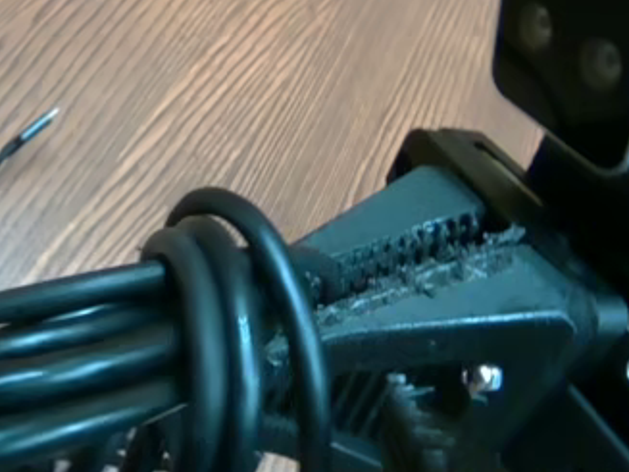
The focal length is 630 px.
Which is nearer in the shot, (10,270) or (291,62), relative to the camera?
(10,270)

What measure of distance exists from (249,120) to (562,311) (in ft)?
1.338

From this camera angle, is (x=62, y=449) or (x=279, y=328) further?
(x=279, y=328)

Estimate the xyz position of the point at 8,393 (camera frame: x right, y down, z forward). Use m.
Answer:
(-0.035, 0.018, 0.068)

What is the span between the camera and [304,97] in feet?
1.782

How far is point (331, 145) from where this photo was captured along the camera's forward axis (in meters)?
0.538

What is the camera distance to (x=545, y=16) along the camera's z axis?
12.8cm

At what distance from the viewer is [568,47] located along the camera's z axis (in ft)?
0.410

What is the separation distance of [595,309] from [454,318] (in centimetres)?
2.8

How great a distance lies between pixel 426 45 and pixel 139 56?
0.321m

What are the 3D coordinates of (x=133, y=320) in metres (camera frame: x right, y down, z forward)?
(-0.024, 0.011, 0.080)

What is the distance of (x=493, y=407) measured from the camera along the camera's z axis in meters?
0.134

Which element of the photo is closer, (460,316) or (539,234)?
(460,316)

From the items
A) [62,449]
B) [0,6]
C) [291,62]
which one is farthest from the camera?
[291,62]

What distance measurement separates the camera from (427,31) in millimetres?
673

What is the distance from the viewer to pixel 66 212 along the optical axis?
0.394 metres

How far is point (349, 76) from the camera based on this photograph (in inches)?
22.97

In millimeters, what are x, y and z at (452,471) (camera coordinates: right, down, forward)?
(15, 26, 75)

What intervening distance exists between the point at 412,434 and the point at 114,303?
4.4cm

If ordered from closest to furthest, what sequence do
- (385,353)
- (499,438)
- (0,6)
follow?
(385,353) → (499,438) → (0,6)

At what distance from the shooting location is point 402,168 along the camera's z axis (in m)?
0.172

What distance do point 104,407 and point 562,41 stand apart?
0.107 metres
